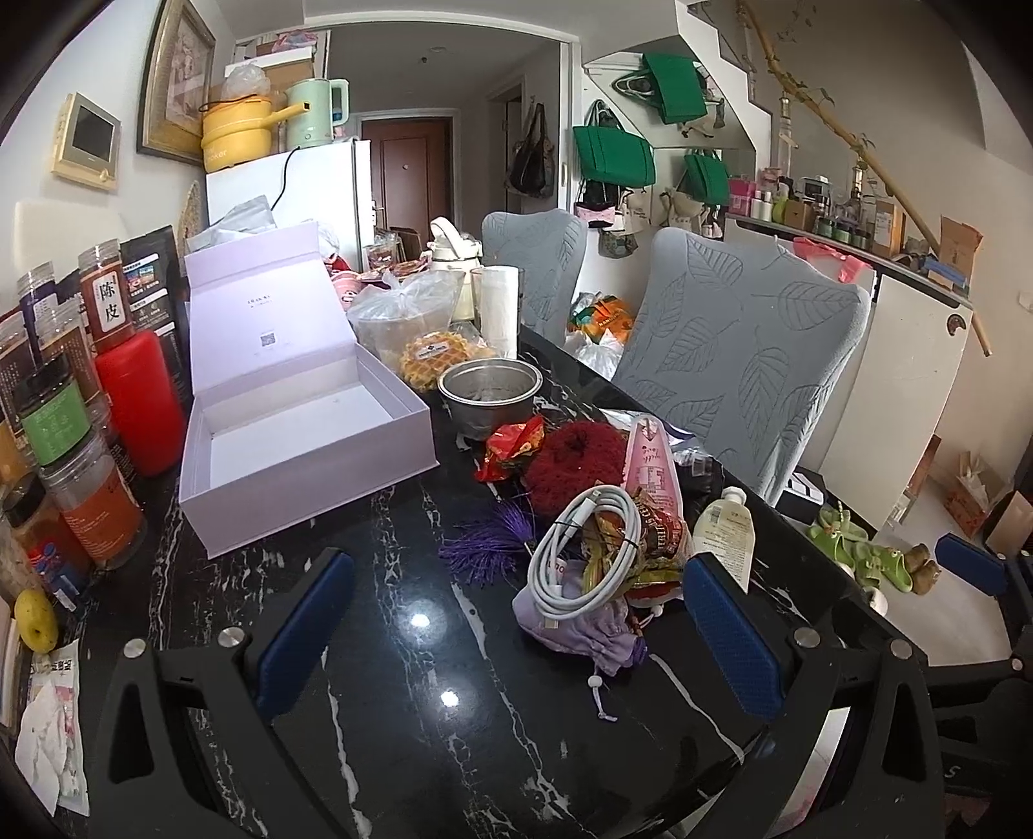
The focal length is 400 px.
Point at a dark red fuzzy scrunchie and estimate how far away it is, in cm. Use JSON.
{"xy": [582, 455], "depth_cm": 29.1}
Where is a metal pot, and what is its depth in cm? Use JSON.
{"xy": [475, 383], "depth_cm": 40.8}
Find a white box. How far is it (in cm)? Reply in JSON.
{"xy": [299, 426], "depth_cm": 39.4}
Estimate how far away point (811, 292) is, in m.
0.433
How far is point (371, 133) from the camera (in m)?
2.806
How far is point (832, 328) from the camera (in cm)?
38.9
